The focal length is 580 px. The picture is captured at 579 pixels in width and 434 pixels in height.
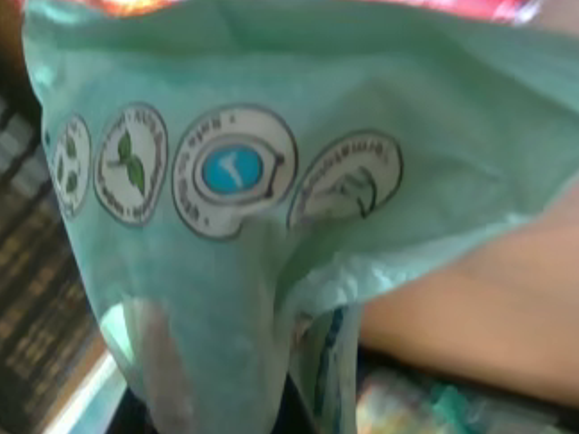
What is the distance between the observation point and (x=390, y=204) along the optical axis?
83 mm

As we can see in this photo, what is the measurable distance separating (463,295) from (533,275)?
65 millimetres

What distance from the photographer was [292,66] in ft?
0.260

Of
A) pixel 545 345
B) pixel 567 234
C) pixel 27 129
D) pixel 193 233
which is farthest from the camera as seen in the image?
pixel 27 129

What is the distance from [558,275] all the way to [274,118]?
0.299 m

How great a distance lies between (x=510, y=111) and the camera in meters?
0.086

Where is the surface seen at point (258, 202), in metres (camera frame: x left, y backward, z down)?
(0.004, -0.075, -0.002)

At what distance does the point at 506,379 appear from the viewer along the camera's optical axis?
1.561ft

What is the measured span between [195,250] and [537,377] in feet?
1.398

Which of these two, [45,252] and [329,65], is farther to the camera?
[45,252]

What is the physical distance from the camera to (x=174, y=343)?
0.074 metres

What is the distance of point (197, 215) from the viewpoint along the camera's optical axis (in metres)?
0.075

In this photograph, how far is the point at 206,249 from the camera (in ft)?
0.245

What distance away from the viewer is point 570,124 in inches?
3.44

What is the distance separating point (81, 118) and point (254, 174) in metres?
0.030

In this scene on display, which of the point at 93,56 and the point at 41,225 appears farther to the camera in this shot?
the point at 41,225

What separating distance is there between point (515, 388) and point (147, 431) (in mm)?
464

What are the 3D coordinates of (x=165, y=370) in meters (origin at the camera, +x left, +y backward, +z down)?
(0.016, -0.073, 0.020)

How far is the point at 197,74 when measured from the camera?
0.259 feet

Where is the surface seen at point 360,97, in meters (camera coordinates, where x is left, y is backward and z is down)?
(-0.009, -0.080, -0.016)

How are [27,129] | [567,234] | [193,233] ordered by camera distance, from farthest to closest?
[27,129], [567,234], [193,233]

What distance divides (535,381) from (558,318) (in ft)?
0.335

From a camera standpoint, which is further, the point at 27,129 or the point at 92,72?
the point at 27,129
